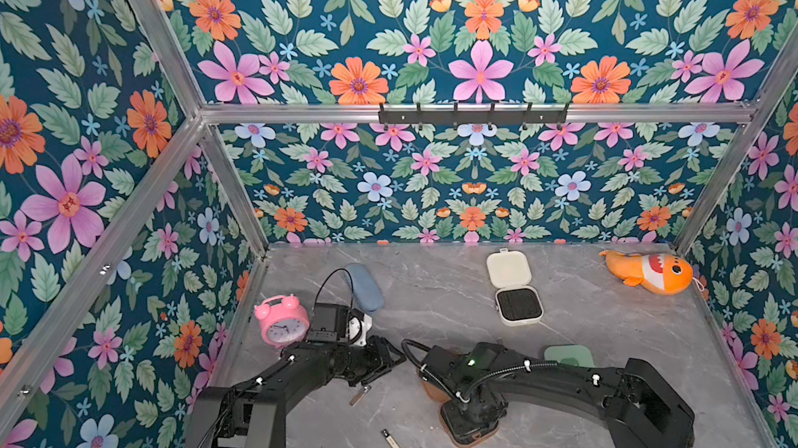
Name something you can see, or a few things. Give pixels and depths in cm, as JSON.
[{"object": "orange clownfish plush toy", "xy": [659, 273], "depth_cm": 106.5}, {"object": "cream clipper case", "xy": [518, 303], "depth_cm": 109.8}, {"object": "black hook rail", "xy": [491, 117], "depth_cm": 93.6}]
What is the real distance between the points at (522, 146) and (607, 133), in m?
0.194
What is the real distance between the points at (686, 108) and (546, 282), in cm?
49.7
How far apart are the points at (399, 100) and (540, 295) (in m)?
0.567
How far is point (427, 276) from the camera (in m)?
1.166
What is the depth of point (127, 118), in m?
0.775
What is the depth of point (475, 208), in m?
1.170
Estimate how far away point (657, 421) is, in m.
0.528
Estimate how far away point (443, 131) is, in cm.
100.4
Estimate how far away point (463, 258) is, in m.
1.207
